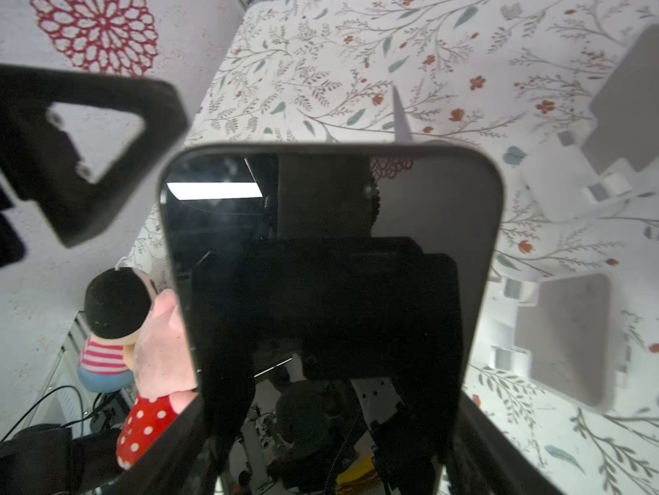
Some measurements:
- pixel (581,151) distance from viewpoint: 8.9 inches.
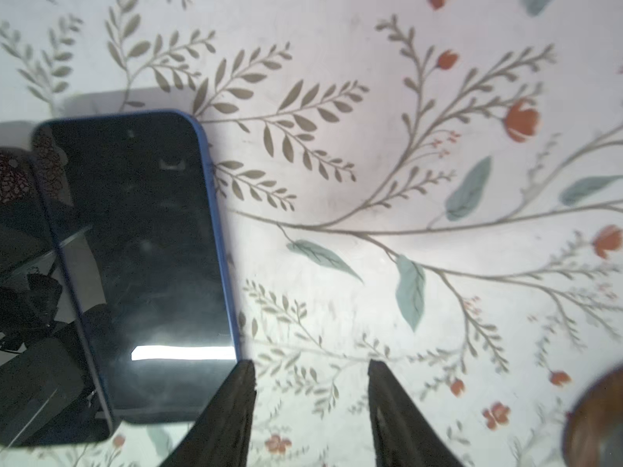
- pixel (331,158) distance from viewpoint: 4.6 inches.
